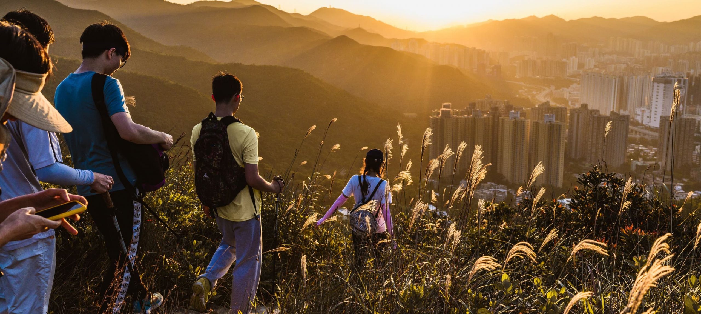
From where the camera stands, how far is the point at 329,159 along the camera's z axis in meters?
49.7

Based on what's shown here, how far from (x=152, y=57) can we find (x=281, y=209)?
247 ft

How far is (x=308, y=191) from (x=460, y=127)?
61533 mm

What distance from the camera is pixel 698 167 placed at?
5366cm

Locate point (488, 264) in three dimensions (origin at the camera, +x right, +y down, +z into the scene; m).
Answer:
(0.54, 0.42, 1.76)

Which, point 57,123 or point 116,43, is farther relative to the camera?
point 116,43

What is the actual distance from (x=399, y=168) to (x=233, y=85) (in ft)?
5.68

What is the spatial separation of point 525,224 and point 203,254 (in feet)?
7.77

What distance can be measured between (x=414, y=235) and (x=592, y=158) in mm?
70666

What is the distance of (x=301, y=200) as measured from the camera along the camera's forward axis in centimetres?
320

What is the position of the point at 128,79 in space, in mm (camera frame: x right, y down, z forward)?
(-24664, -8627, 49656)

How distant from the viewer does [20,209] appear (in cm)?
121

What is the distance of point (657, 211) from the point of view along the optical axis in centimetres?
394

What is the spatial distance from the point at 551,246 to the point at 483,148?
63.7 m

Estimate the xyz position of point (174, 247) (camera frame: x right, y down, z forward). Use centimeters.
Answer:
(-128, 66, 325)

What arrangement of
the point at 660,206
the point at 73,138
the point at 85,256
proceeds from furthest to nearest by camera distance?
the point at 660,206 → the point at 85,256 → the point at 73,138

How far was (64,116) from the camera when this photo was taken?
6.89 ft

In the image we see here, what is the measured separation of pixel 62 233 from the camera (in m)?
3.07

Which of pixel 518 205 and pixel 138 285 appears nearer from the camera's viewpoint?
pixel 138 285

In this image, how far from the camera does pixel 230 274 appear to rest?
3.14 metres

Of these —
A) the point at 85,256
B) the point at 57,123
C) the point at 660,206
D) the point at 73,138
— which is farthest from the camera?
the point at 660,206

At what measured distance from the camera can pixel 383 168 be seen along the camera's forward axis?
3412 millimetres
